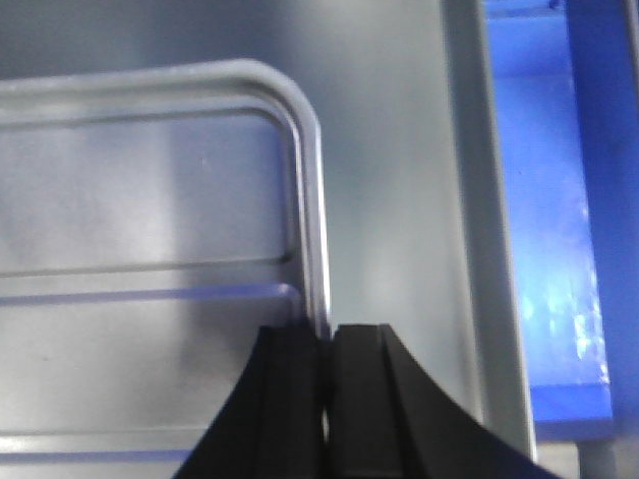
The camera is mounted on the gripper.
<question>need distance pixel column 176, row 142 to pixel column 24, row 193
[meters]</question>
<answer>~0.039 meters</answer>
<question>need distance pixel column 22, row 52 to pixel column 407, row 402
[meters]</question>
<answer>~0.157 meters</answer>
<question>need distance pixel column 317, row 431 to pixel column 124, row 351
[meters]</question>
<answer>~0.066 meters</answer>
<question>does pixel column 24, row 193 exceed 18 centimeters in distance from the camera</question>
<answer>no</answer>
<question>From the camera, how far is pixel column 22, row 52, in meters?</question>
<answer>~0.158 meters</answer>
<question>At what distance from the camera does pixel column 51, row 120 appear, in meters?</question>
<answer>~0.128 meters</answer>
